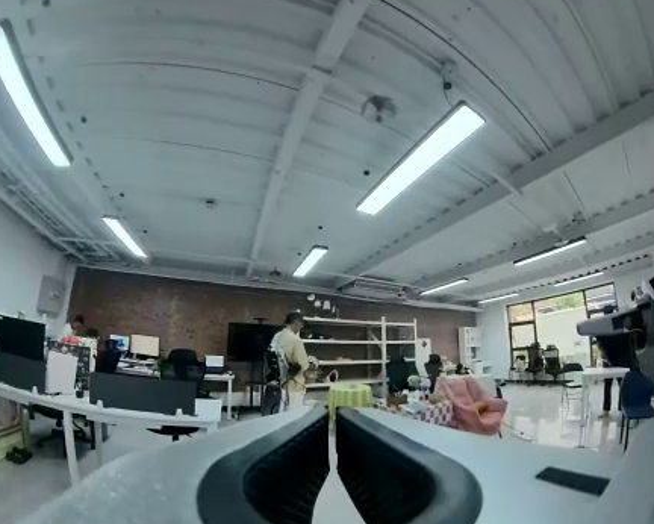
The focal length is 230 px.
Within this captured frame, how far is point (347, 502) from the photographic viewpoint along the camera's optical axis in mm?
1279

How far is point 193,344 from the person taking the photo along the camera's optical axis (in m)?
3.650

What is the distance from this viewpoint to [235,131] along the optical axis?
164.7cm

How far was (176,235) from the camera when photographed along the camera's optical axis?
3.111 m

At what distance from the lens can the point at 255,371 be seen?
12.318 ft

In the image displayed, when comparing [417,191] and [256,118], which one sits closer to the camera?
[256,118]

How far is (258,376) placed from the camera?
374.4 cm

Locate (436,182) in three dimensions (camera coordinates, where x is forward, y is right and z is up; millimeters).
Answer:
(2160, 1089, 820)

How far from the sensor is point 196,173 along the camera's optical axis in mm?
2033

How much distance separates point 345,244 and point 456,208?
1.657 metres

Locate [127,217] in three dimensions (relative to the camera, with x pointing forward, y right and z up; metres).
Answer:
(2.572, -2.681, 0.688)

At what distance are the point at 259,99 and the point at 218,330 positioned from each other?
148.94 inches

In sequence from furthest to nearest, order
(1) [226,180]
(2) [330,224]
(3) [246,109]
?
(2) [330,224], (1) [226,180], (3) [246,109]

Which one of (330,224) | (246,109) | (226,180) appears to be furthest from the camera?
(330,224)

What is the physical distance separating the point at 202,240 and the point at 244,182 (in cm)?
157.7

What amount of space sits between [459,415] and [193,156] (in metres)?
3.795

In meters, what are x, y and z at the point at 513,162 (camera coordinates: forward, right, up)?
(1.750, 1.722, 0.984)

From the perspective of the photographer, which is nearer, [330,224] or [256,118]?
[256,118]

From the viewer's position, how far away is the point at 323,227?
121.39 inches

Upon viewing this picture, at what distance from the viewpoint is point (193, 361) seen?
6.880ft

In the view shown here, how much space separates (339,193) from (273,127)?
3.183ft

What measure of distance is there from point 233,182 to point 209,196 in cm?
39.4

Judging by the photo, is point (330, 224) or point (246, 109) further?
point (330, 224)
